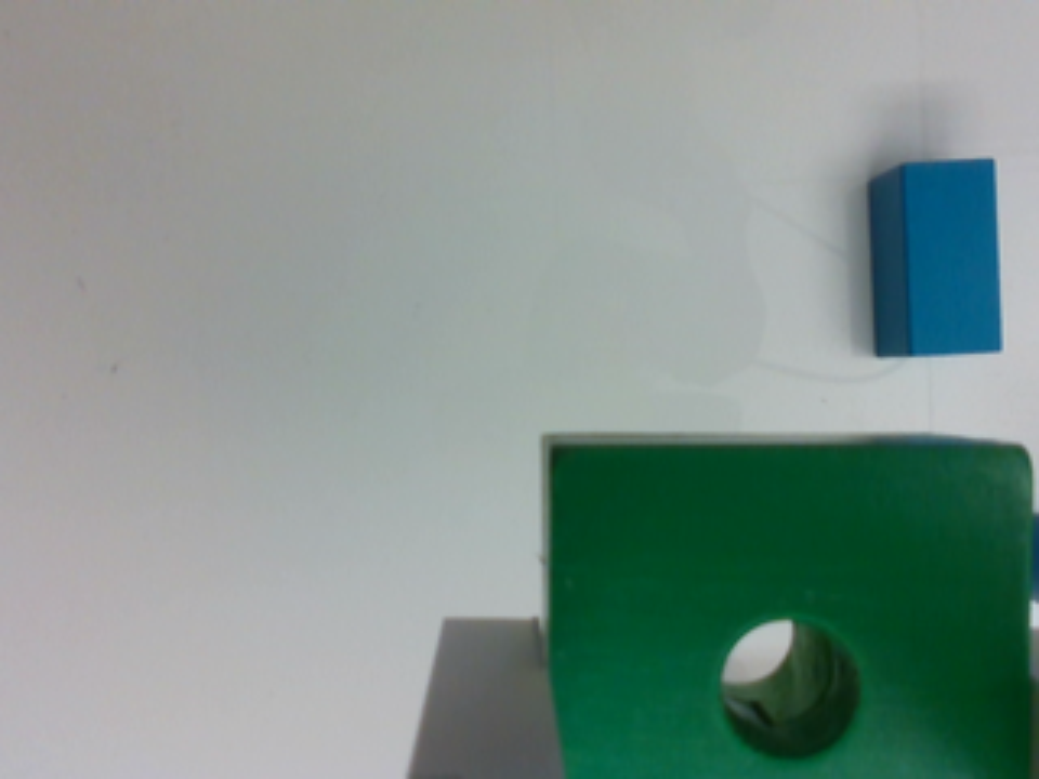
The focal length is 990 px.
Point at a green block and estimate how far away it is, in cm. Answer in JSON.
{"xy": [888, 543], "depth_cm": 11.7}
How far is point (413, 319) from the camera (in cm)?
34.0
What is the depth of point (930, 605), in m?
0.12
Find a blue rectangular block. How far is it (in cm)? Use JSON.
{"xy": [933, 209], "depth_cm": 30.8}
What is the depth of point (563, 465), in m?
0.12
